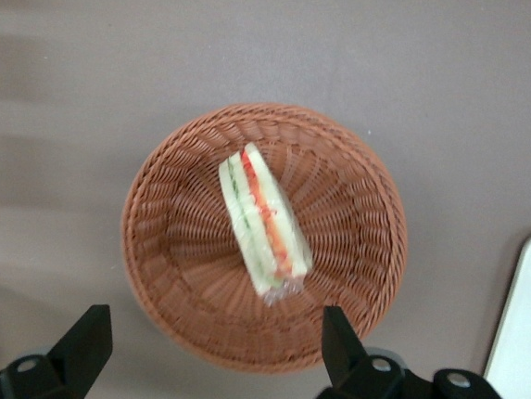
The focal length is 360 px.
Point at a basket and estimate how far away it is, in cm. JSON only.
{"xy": [160, 247], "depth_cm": 41.4}
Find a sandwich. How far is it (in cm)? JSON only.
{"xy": [263, 224], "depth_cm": 31.4}
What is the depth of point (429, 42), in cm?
36.6
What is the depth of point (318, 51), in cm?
37.5
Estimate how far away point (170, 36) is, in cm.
38.3
